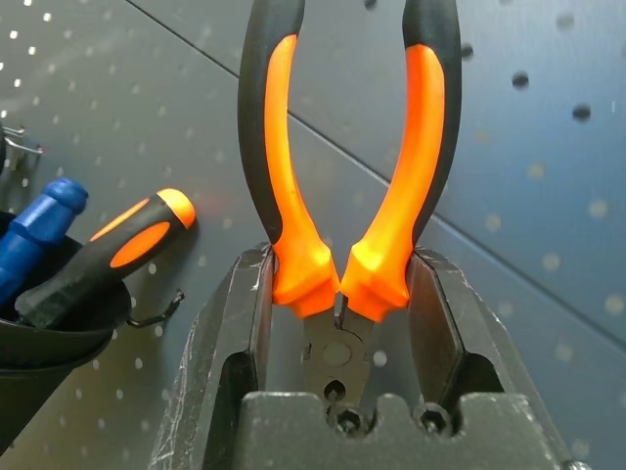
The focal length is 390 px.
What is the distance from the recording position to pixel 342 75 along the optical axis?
18.0 centimetres

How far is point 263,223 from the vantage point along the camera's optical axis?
125 millimetres

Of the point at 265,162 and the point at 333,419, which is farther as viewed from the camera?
the point at 265,162

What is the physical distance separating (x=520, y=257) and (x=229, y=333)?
0.115 m

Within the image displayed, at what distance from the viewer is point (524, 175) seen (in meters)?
0.148

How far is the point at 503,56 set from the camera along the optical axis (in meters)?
0.154

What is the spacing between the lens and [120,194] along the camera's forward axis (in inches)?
9.02

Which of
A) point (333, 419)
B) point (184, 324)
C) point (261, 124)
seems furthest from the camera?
point (184, 324)

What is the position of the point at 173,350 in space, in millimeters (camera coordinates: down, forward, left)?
(63, 212, 73)

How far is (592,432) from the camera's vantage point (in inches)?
5.29

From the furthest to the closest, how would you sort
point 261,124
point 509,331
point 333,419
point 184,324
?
1. point 184,324
2. point 509,331
3. point 261,124
4. point 333,419

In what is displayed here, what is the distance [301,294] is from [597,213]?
0.363 ft

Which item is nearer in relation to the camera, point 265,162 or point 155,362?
point 265,162

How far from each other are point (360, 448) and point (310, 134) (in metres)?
0.148

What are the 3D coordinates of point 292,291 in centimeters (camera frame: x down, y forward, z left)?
(1.9, 13.1, 0.4)

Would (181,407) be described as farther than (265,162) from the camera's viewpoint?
No

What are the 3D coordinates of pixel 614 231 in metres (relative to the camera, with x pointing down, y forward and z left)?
(-0.002, 0.135, -0.110)

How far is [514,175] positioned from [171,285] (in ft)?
0.576

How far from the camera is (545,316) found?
142 millimetres

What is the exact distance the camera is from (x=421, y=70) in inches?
4.30

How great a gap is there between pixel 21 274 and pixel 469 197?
194 mm

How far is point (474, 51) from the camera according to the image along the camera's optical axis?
0.520 ft

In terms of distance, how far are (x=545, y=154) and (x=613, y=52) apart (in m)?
0.043
